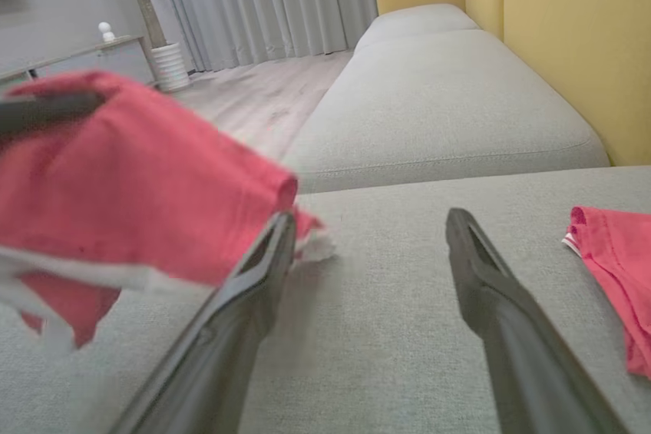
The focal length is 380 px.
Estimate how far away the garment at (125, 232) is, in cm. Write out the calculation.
Real span ≈ 14.4 cm
Edges: (60, 348), (193, 113)
Apparent span = √((193 − 60)² + (348 − 113)²) = 270 px
Depth = focal length × real span ÷ apparent span = 380 × 14.4 ÷ 270 = 20.3 cm
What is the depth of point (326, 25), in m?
3.529
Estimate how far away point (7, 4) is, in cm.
210.2
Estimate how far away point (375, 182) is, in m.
0.614
